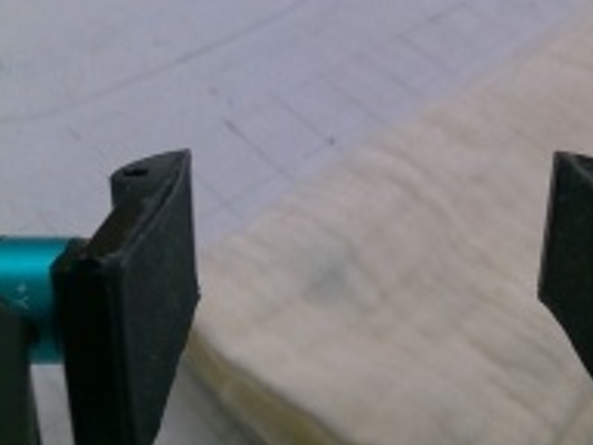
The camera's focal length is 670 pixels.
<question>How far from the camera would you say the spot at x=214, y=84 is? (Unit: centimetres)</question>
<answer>21.0</answer>
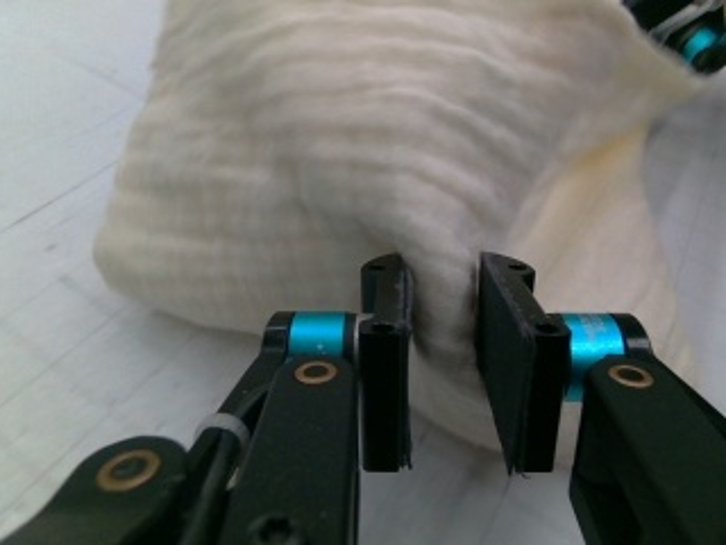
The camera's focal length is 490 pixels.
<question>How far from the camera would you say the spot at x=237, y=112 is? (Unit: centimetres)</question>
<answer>12.3</answer>
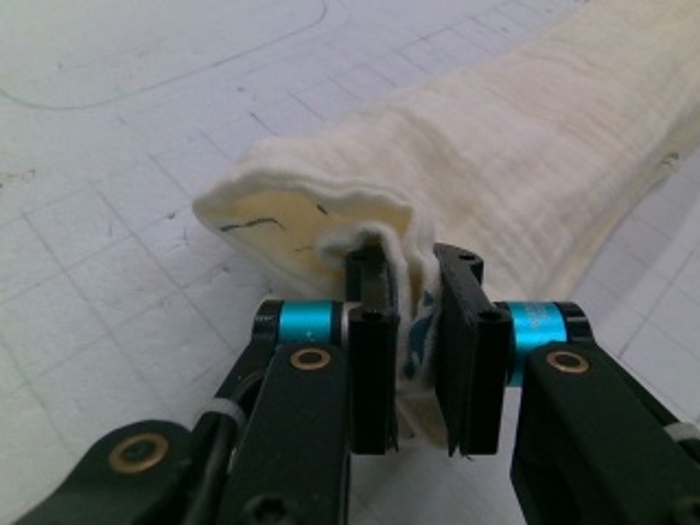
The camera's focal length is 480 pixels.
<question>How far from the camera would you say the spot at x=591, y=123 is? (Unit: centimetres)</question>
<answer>13.6</answer>
